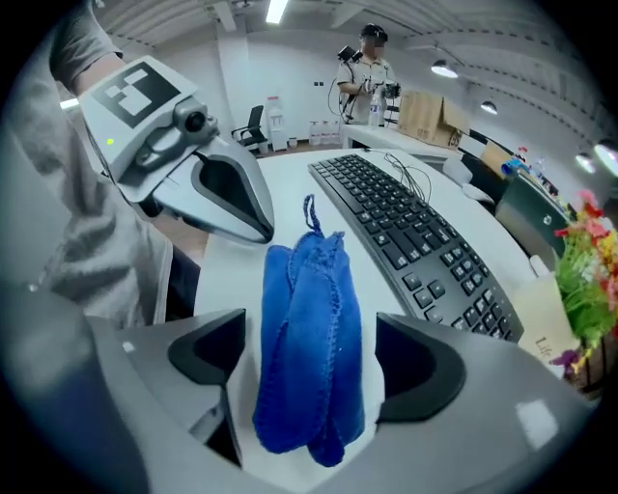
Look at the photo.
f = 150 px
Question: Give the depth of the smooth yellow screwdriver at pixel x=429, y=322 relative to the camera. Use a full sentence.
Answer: This photo doesn't show any smooth yellow screwdriver.

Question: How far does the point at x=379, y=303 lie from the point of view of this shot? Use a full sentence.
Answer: The distance from the camera to the point at x=379, y=303 is 0.127m.

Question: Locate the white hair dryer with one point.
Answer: There isn't a white hair dryer in this view.

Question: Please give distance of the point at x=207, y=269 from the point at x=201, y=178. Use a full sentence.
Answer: The point at x=201, y=178 lies at a distance from the point at x=207, y=269 of about 0.115m.

